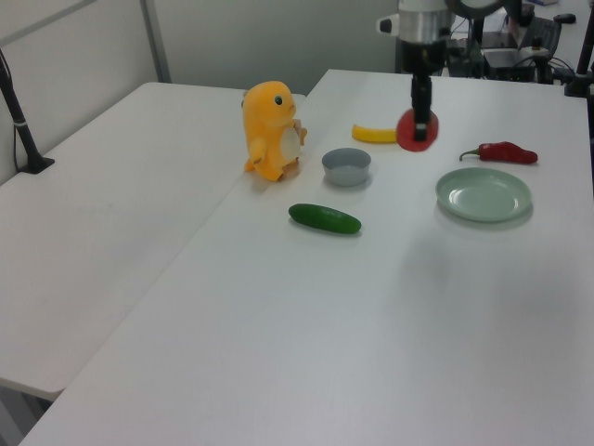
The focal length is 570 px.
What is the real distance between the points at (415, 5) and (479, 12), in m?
0.128
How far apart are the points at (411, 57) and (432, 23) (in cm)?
6.5
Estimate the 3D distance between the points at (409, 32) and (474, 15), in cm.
13.5
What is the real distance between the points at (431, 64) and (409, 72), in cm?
3.8
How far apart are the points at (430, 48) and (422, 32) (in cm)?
3.3
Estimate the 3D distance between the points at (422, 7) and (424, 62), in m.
0.090
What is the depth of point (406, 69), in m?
0.976
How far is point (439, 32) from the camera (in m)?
0.926
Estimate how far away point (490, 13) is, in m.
0.815
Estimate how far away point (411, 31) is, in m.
0.930
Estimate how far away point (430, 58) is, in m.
0.951
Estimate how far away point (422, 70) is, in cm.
96.1
